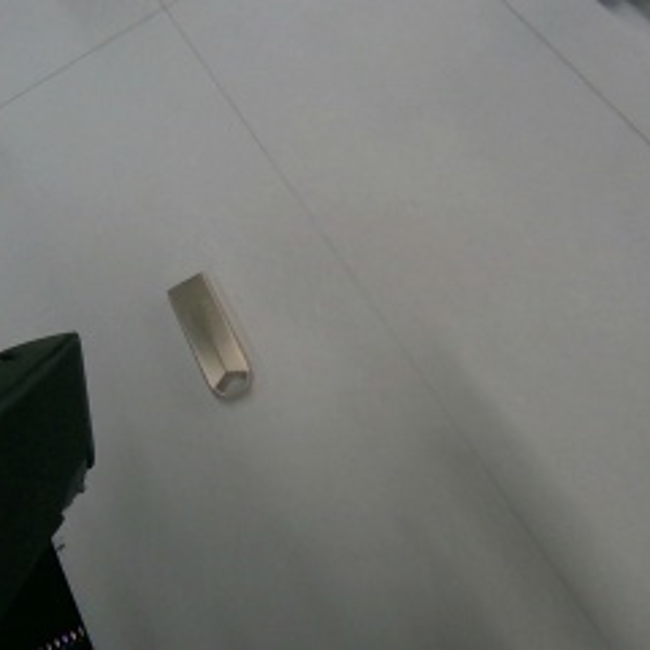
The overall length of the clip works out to 0.04 m.
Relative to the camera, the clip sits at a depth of 0.17 m.
